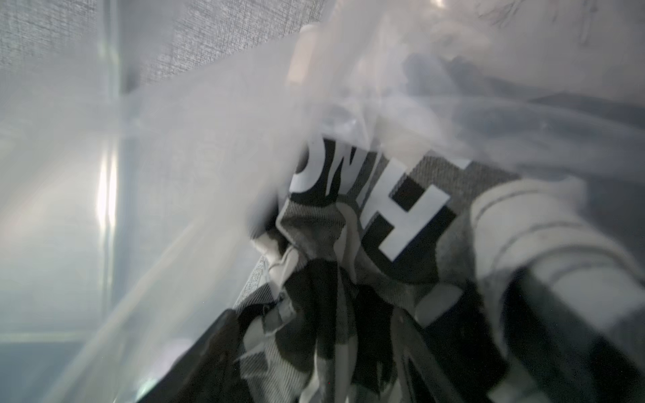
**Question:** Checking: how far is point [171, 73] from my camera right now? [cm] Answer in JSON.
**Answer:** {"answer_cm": 44.7}

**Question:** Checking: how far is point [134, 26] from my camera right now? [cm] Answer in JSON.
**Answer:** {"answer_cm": 40.4}

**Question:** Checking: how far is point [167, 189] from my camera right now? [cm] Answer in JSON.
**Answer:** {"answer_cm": 54.1}

